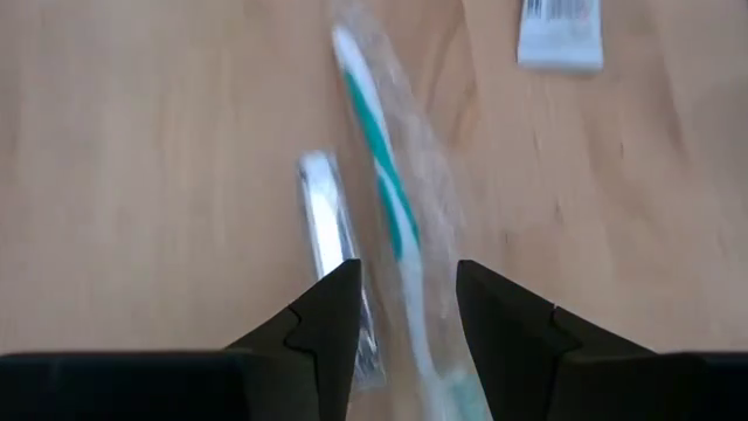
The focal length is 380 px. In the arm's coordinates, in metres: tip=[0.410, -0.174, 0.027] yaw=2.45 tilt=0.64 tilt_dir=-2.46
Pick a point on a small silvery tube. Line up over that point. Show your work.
Small silvery tube: pixel (330, 235)
Going straight down, the gripper lands at: (393, 288)
Gap right in the picture ≈ -0.023 m
Gap up in the picture ≈ 0.017 m
Picture right, in the arm's axes = (cos(yaw), sin(yaw)) = (cos(2.45), sin(2.45)) = (-0.770, 0.638)
Picture up, in the arm's axes = (-sin(yaw), cos(yaw)) = (-0.638, -0.770)
Move = gap right × picture right + gap up × picture up = -0.023 × (-0.770, 0.638) + 0.017 × (-0.638, -0.770) = (0.007, -0.028) m
Target = tip + move = (0.410, -0.174) + (0.007, -0.028) = (0.417, -0.202) m
Distance to move = √(0.007² + (-0.028)²) = 0.029 m
Lined up already (within 0.02 m)? 0.029 ≥ 0.02, so no
